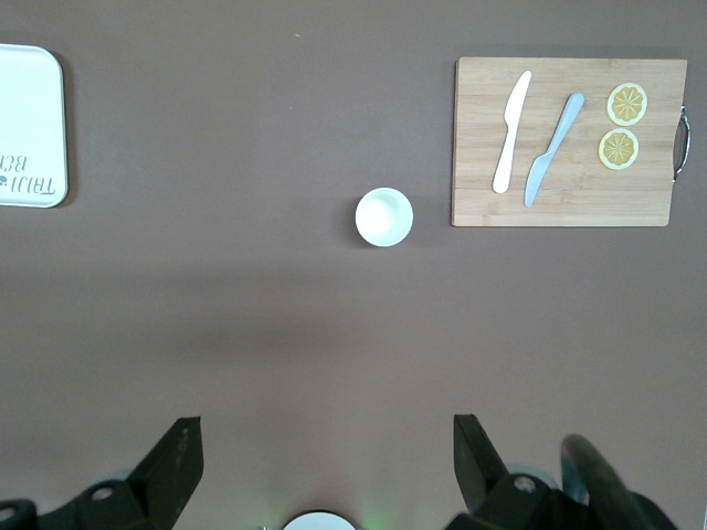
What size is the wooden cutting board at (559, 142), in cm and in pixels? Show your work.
True span ~ 32.7 cm
Opposite edges: (454, 141), (673, 144)
Span in the image = sqrt((673 - 454)**2 + (144 - 141)**2) = 219 px
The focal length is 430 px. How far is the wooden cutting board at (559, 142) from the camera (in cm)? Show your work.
Depth = focal length * true span / span in the image = 430 * 32.7 / 219 = 64.2 cm
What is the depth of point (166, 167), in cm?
62.2
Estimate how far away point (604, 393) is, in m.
0.694
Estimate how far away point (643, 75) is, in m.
0.611
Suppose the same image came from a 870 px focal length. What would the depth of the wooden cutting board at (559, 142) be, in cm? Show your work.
Depth = focal length * true span / span in the image = 870 * 32.7 / 219 = 129.9 cm
